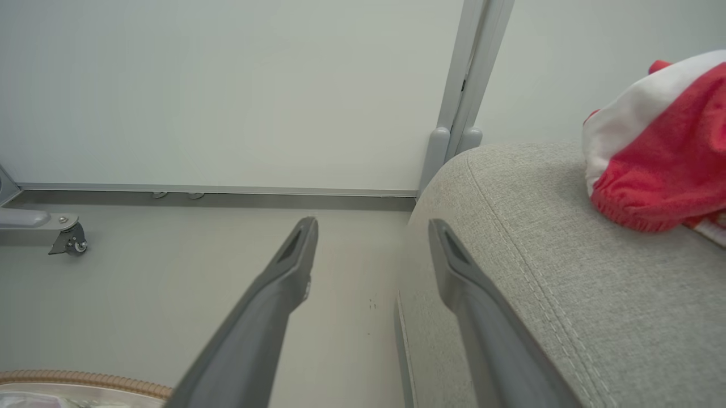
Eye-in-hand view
Q: Who's closer to the camera, the spot at column 526, row 28 or the large upholstered fabric seat at column 567, row 283? Reply in plain English.
A: In the depth comparison of the spot at column 526, row 28 and the large upholstered fabric seat at column 567, row 283, the closer one is the large upholstered fabric seat at column 567, row 283.
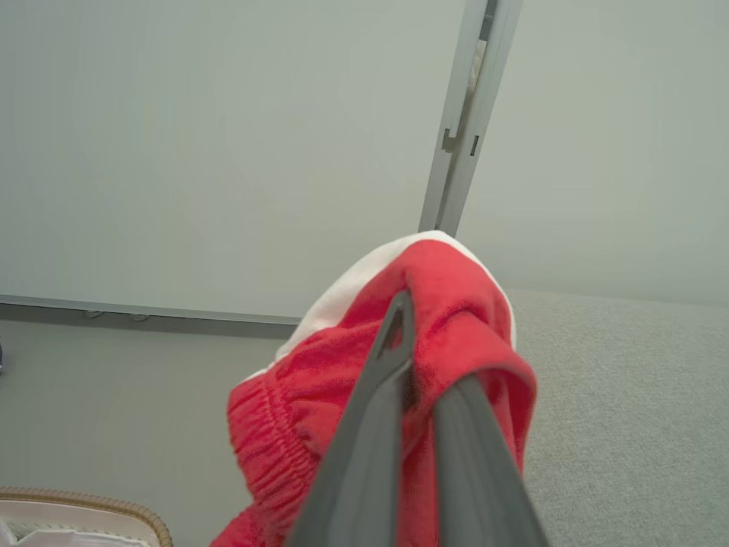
Q: Who's closer to the camera, the red shorts at column 450, row 304 or the seat at column 678, row 396? Reply in plain English.
A: In the depth comparison of the red shorts at column 450, row 304 and the seat at column 678, row 396, the closer one is the red shorts.
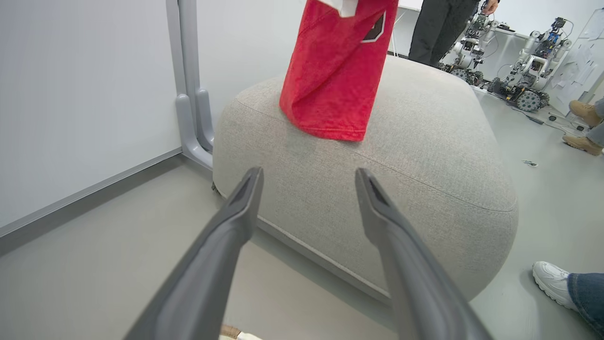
Q: Who's closer to the camera, the white shoe at column 552, row 281 or the grey seat at column 424, row 156? Reply in plain English.
A: In the depth comparison of the white shoe at column 552, row 281 and the grey seat at column 424, row 156, the closer one is the grey seat.
